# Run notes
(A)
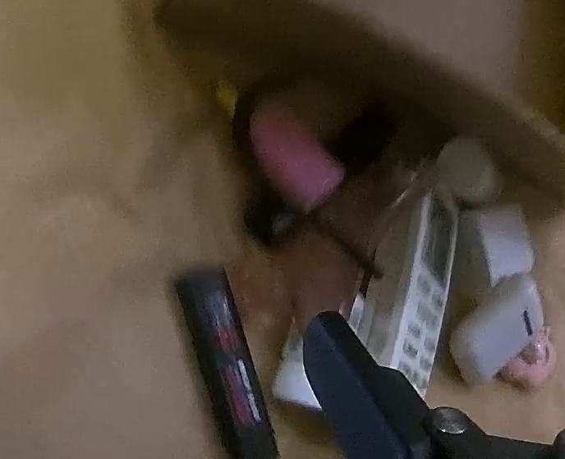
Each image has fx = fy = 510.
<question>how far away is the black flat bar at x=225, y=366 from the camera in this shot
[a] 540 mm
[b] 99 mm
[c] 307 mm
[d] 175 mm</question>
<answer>d</answer>
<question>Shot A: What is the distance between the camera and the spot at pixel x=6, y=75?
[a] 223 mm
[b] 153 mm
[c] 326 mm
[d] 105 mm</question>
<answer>b</answer>
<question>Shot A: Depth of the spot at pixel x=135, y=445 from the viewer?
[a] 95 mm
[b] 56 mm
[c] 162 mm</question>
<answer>c</answer>
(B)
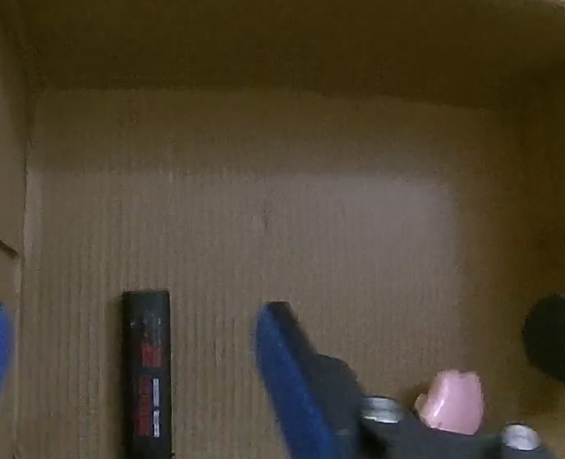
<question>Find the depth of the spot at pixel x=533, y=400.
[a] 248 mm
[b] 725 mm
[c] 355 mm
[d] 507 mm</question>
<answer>a</answer>
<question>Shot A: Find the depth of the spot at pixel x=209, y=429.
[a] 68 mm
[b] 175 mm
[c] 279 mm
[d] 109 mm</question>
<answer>b</answer>
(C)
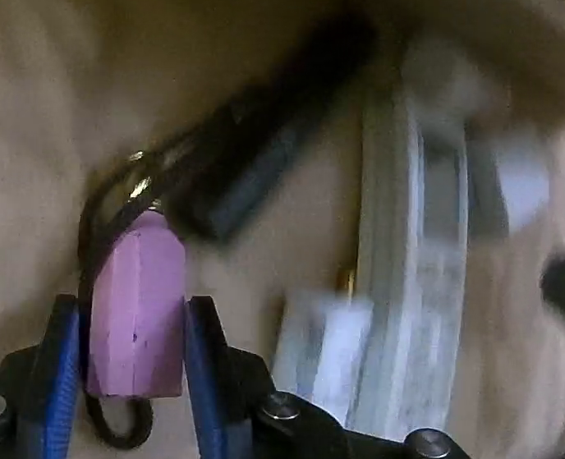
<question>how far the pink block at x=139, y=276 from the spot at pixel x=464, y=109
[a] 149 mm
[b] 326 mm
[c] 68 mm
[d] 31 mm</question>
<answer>a</answer>
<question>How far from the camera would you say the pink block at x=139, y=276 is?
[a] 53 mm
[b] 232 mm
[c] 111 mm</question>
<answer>c</answer>
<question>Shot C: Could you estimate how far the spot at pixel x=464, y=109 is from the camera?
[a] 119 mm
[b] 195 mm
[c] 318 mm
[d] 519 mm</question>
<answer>b</answer>
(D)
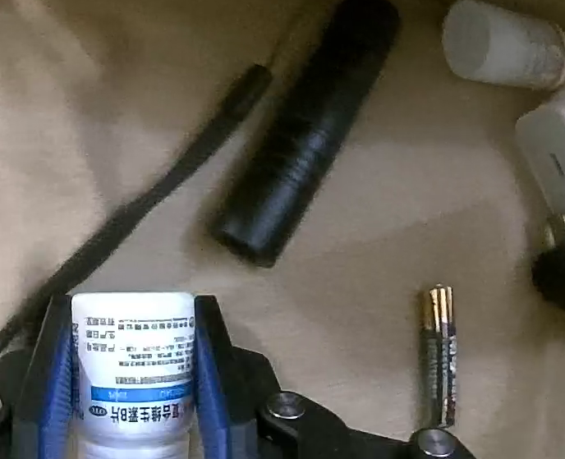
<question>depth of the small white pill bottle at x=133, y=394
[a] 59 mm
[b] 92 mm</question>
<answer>b</answer>
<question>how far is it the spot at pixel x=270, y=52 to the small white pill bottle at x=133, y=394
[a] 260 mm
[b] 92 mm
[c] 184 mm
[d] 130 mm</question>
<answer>b</answer>
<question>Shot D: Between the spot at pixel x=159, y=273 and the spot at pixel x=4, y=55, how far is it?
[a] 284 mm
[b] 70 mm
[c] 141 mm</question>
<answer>b</answer>
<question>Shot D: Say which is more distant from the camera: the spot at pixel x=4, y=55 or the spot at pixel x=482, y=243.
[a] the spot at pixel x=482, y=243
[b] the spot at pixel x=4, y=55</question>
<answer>a</answer>
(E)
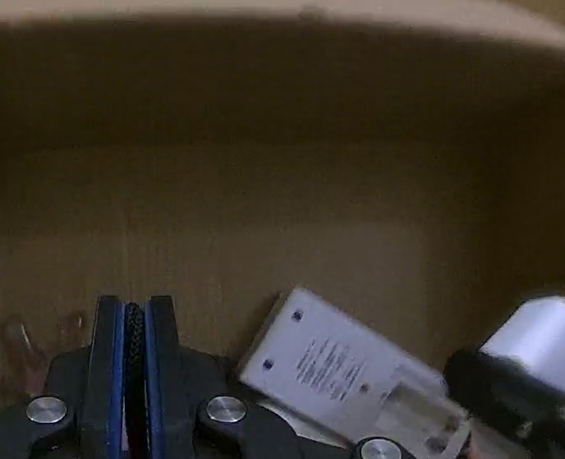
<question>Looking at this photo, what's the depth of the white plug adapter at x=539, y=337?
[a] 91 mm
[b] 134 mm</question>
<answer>b</answer>
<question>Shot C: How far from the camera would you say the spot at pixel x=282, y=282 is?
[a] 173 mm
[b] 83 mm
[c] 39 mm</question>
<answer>a</answer>
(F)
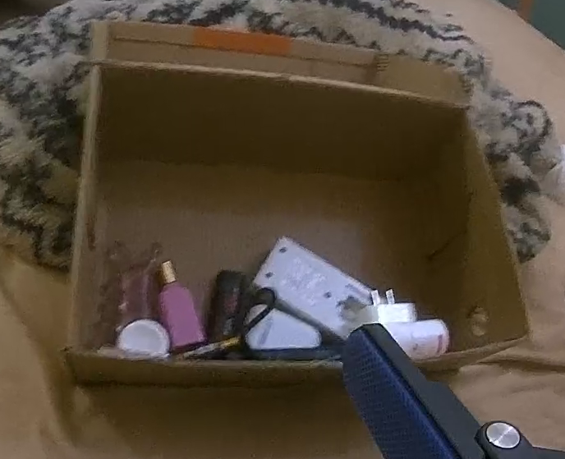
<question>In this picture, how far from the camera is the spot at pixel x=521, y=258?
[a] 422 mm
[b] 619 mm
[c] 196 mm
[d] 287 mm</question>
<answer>a</answer>
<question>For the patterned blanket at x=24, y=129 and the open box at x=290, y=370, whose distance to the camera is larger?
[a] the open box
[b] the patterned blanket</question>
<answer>b</answer>
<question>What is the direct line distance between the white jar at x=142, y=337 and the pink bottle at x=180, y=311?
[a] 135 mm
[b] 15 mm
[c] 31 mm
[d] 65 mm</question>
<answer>d</answer>
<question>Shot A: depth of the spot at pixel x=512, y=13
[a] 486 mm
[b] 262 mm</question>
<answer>b</answer>
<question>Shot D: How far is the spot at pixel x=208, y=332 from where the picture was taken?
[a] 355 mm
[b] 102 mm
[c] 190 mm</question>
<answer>b</answer>
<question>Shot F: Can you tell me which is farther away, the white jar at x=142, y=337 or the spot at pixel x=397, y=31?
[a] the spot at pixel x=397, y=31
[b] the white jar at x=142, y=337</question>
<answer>a</answer>
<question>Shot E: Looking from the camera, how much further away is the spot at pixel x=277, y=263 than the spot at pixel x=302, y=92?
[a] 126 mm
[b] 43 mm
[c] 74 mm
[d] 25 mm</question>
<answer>b</answer>
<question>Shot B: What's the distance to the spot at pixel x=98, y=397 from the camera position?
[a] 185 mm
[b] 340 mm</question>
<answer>a</answer>
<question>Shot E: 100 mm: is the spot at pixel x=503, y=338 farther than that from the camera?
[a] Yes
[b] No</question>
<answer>a</answer>
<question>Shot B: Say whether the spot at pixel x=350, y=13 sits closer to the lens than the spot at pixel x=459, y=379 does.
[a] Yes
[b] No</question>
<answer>a</answer>
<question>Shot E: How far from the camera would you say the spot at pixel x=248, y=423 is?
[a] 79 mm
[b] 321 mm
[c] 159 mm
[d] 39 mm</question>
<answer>a</answer>
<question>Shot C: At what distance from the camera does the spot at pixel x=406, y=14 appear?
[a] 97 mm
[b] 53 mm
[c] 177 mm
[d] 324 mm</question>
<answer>c</answer>
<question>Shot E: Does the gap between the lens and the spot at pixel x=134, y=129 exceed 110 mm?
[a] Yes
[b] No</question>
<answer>a</answer>
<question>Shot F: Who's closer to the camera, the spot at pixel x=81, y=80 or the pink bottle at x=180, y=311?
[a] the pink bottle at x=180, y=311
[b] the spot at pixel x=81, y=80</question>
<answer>a</answer>
